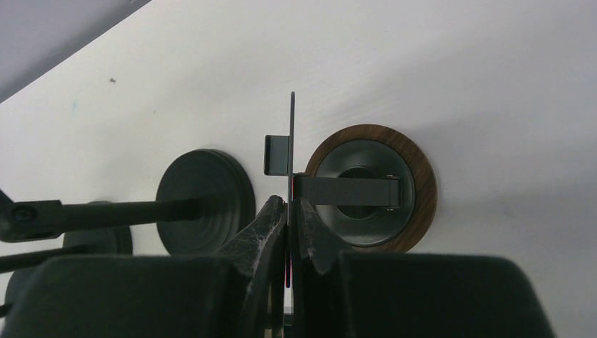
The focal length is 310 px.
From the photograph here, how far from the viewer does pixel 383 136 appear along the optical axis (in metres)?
0.219

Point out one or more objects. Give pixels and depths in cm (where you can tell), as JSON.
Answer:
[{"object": "wooden-based stand", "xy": [416, 169], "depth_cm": 20.9}, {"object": "phone", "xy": [292, 115]}]

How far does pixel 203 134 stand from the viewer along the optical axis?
0.990ft

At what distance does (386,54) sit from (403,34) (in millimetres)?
18

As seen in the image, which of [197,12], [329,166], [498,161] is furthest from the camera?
[197,12]

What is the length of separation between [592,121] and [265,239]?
20.1 centimetres

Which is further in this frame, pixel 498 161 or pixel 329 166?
pixel 329 166

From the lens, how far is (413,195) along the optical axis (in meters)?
0.208

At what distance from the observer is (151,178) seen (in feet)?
1.082

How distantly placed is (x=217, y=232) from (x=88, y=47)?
33.0cm

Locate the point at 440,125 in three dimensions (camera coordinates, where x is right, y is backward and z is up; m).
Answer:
(0.096, -0.210, 0.029)

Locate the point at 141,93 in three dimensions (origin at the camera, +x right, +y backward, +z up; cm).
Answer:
(-17.9, -34.9, 8.6)

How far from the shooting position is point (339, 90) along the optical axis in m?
0.244

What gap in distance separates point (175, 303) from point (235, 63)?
0.288 metres

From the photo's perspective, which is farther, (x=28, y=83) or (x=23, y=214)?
(x=28, y=83)

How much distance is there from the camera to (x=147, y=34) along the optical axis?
35.3 centimetres

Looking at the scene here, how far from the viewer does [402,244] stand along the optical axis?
0.213 m

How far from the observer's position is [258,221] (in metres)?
0.109
